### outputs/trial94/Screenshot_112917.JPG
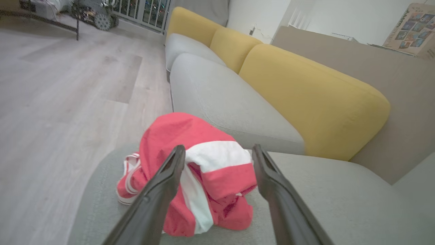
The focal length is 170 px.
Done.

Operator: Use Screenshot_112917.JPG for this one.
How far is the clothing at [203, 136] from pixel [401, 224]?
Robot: Looks like 0.649m.
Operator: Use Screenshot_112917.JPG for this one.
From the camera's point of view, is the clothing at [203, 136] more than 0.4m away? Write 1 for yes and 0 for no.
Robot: 0
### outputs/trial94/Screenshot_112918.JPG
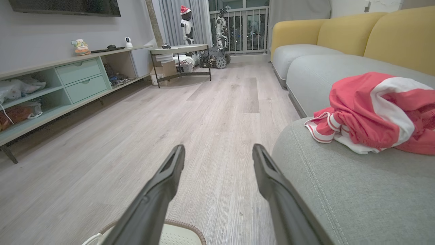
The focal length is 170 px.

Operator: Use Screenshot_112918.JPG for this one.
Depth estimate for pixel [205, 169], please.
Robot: Estimated at 0.859m.
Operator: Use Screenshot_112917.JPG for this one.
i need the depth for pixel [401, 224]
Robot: Looks like 0.460m.
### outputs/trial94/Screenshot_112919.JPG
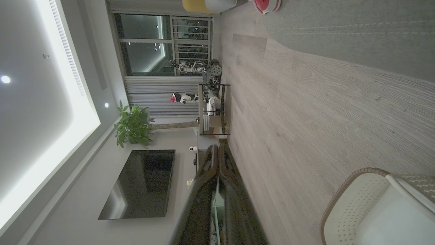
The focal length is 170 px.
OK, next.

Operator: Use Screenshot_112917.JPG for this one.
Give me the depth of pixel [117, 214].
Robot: The camera is 0.244m from pixel [117, 214].
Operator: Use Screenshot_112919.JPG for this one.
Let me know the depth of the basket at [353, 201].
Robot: The basket at [353, 201] sits about 0.422m away.
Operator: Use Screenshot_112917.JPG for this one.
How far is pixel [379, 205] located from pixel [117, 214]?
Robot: Around 0.700m, point to point.
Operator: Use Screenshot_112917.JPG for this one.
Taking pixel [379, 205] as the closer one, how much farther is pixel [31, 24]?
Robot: That's about 1.138m.
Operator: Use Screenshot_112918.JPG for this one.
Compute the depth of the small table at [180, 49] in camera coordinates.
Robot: I'd say 2.194m.
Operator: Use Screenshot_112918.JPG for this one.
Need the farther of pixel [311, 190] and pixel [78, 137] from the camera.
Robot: Pixel [78, 137].
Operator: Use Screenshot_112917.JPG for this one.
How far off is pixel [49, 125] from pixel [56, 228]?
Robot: 0.505m or so.
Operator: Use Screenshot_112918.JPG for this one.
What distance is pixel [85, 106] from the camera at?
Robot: Its depth is about 1.940m.
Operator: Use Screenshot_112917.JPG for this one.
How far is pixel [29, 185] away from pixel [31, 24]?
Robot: Around 2.097m, point to point.
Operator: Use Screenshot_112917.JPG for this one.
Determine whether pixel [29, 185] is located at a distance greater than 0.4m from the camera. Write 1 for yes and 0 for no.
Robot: 1
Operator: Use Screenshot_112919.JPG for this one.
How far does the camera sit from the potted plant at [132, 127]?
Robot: I'd estimate 3.553m.
